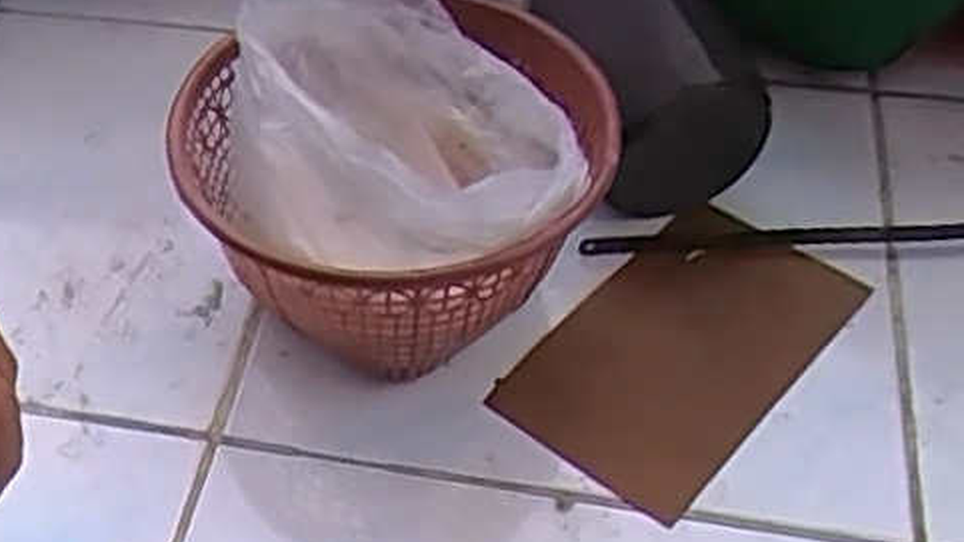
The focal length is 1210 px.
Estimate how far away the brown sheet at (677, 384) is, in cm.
58.0
